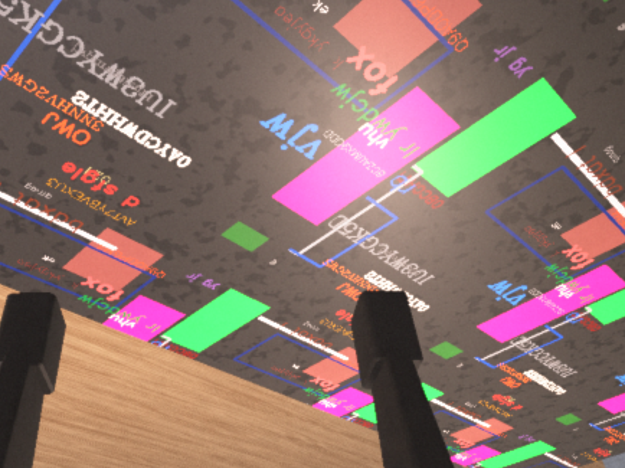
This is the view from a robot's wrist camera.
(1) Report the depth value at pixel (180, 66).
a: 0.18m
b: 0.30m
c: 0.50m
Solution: b
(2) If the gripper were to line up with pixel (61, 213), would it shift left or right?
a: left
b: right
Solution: a
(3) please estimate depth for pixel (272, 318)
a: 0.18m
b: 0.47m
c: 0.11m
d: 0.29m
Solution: b
